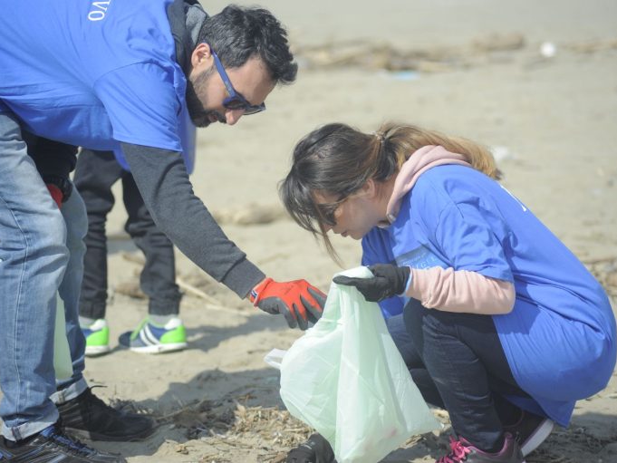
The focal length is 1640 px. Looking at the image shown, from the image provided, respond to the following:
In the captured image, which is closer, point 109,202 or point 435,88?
point 109,202

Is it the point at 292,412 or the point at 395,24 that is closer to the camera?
the point at 292,412

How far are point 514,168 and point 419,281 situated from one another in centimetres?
841

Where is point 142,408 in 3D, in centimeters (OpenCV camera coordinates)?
(-69, 73, 682)

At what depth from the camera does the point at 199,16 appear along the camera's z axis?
530 cm

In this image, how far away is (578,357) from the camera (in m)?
4.96

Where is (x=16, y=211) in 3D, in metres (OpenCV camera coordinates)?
(-0.93, -0.06, 5.22)

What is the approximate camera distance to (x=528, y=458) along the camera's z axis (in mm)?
5741

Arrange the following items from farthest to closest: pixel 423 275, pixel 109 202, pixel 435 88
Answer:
pixel 435 88, pixel 109 202, pixel 423 275

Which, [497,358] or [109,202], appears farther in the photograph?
[109,202]

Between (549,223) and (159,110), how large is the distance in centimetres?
636

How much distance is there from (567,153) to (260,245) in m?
3.95

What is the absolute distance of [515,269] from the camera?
505cm

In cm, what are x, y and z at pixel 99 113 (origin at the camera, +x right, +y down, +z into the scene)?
(-66, -37, 517)

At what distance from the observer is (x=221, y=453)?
5.90m

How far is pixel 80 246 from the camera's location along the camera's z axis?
6166 millimetres

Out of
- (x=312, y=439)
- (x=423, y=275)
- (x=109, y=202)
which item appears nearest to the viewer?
(x=423, y=275)

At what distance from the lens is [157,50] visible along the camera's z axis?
193 inches

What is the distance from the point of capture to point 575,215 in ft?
36.4

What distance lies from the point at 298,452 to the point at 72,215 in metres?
1.32

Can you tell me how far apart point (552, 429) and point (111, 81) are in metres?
2.14

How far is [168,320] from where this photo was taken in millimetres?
8114

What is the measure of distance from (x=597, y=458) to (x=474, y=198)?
136 centimetres
